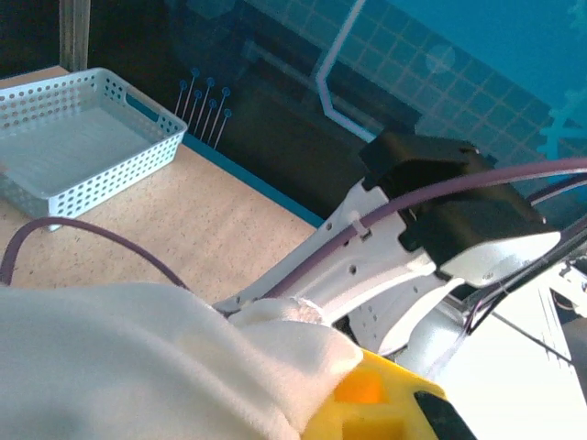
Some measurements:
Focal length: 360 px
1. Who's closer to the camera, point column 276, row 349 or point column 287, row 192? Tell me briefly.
That's point column 276, row 349.
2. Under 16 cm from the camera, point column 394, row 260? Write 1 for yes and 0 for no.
0
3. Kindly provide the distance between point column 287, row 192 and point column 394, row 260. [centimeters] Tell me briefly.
Somewhere around 59.8 cm.
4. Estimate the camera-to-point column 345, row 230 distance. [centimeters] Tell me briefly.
I'd say 22.2 cm.
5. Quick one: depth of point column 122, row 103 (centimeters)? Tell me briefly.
68.3 cm or so.
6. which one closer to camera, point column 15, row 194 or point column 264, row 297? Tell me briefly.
Point column 264, row 297 sits closer.
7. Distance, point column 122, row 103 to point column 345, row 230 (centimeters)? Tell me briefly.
approx 63.0 cm
